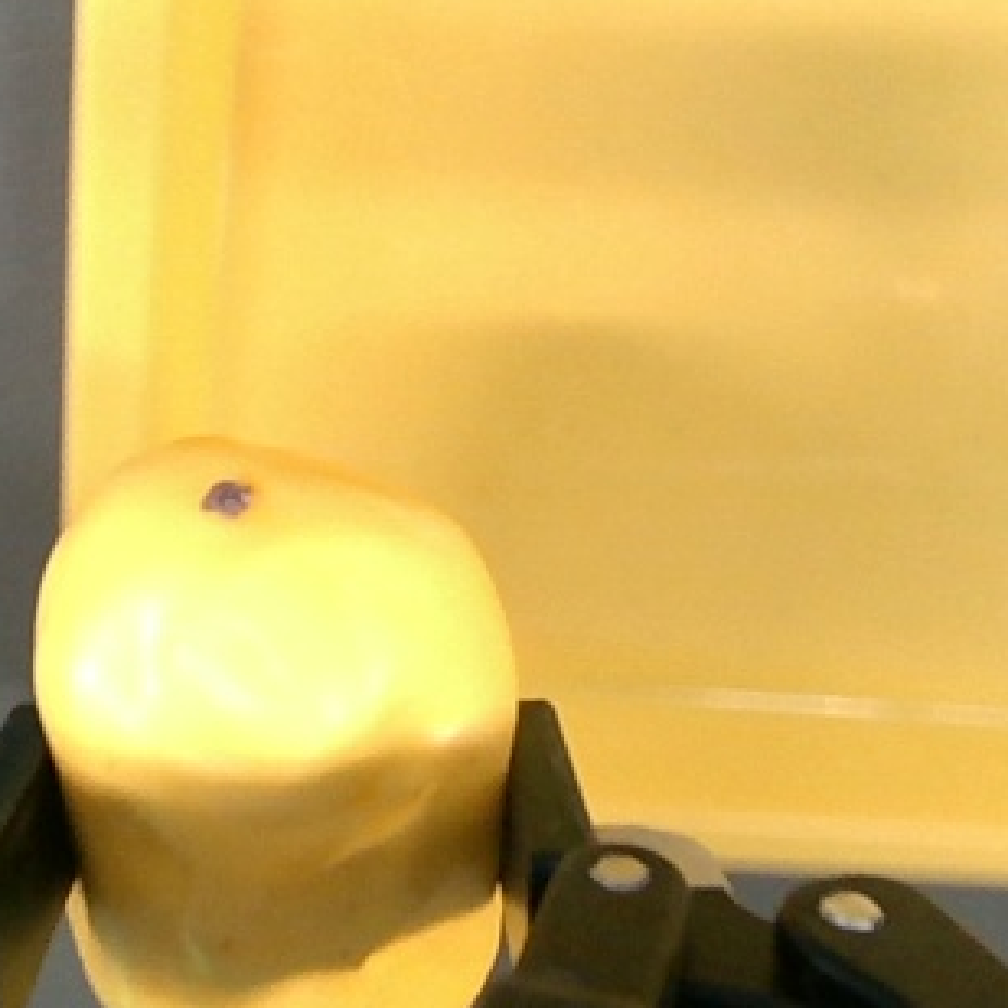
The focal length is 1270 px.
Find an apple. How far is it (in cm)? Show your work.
Location: (272, 641)
Edges: (49, 746), (504, 780)
Span in the image = √((504 - 49)² + (780 - 746)²) = 456 px
Real span ≈ 5.0 cm
Distance from the camera = focal length · real span / span in the image = 1270 · 5.0 / 456 = 13.9 cm
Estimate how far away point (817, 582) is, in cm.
28.6
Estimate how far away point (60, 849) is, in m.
0.148
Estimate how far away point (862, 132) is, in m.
0.245
